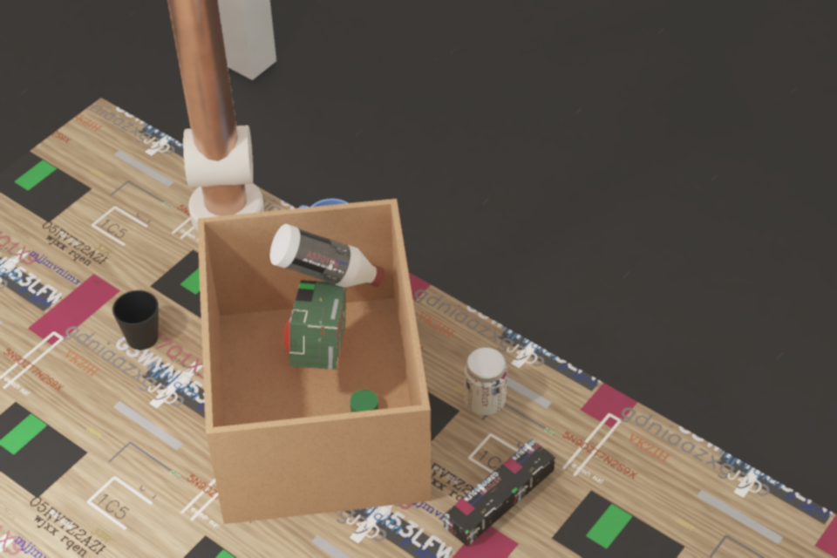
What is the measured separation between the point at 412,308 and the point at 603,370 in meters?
1.230

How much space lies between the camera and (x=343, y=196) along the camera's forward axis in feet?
12.152

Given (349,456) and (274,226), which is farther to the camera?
(274,226)

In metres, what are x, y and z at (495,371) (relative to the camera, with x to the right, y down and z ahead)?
(0.113, 0.137, 2.273)

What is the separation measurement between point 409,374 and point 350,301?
23.0 cm

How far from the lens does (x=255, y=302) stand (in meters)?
2.458

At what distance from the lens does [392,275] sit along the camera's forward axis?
245.2cm

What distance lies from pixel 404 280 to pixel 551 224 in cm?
145.1

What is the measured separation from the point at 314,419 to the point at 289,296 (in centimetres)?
43.1

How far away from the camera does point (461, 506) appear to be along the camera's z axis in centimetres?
218.7

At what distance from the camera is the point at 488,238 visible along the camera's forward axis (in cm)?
360.6

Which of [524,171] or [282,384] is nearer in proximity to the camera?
[282,384]

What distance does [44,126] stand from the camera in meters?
3.881

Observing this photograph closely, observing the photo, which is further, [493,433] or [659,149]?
[659,149]

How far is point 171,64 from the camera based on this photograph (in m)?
4.033

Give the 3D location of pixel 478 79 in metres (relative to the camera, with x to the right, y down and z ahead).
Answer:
(0.154, -0.513, 3.978)

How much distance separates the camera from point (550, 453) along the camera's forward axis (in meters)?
2.245
